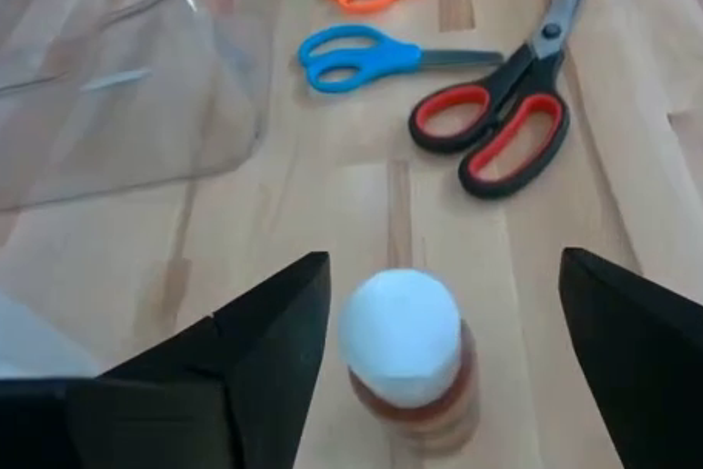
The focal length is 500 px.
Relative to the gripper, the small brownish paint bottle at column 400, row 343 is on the left.
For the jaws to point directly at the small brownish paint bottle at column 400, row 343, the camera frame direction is down.
